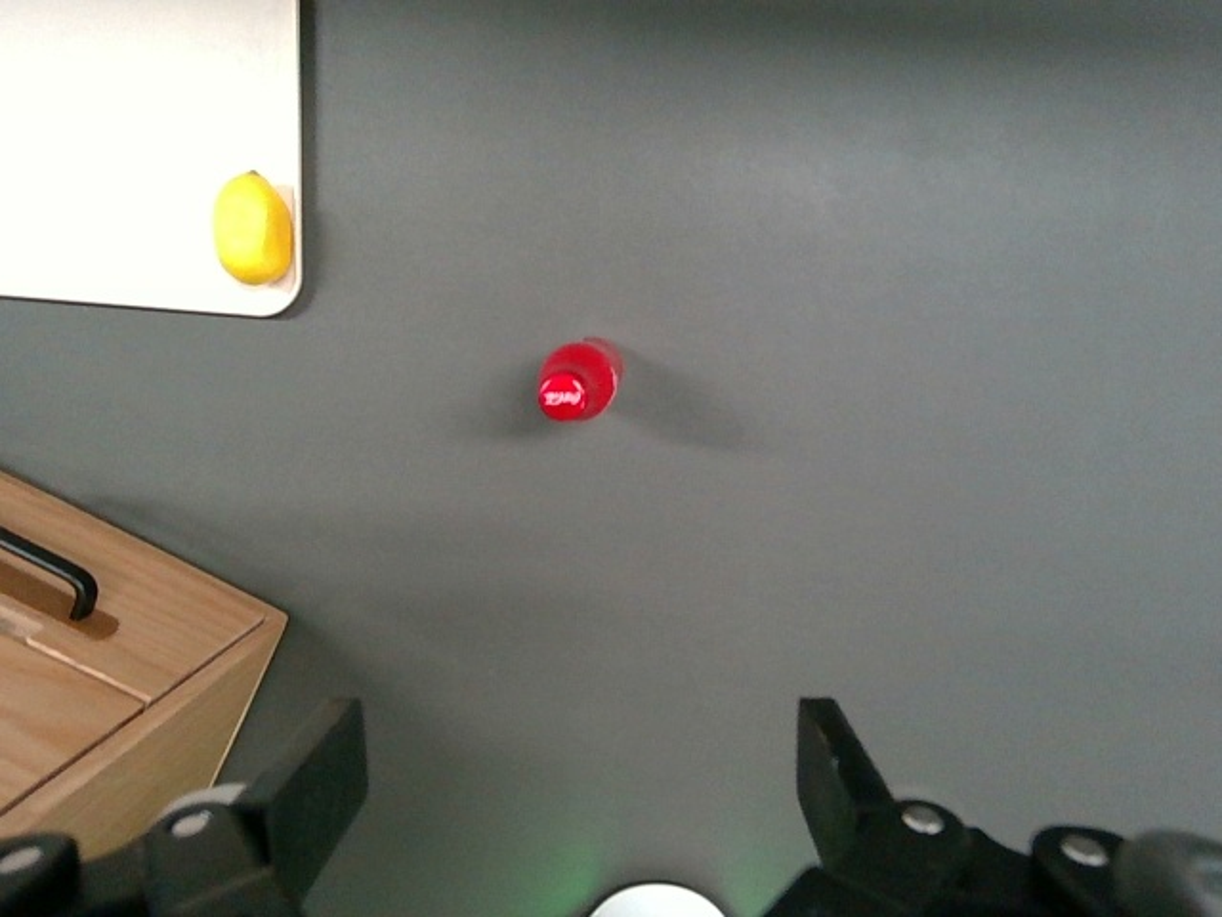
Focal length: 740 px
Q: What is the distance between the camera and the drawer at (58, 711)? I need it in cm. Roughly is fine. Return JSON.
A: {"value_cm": 45}
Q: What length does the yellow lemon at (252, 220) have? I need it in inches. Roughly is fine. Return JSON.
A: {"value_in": 3}
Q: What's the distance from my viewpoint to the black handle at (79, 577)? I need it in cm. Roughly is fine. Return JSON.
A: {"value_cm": 51}
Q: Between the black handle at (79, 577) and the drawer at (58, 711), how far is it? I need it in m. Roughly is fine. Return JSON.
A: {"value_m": 0.10}
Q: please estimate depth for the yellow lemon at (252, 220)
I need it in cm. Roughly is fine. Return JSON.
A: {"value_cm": 54}
